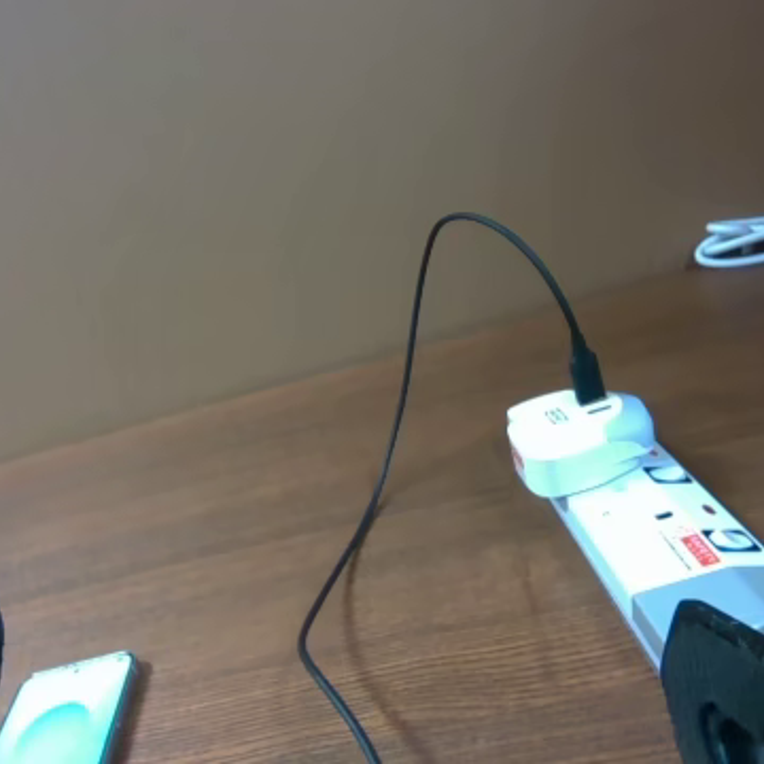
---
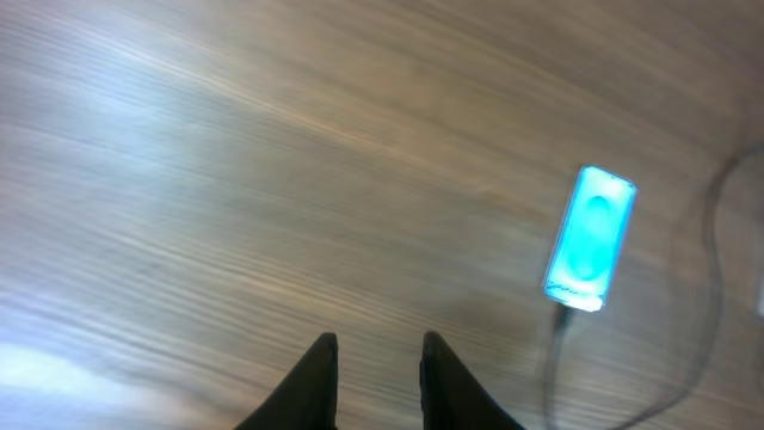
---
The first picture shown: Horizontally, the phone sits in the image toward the left.
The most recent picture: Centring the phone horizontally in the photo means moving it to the left.
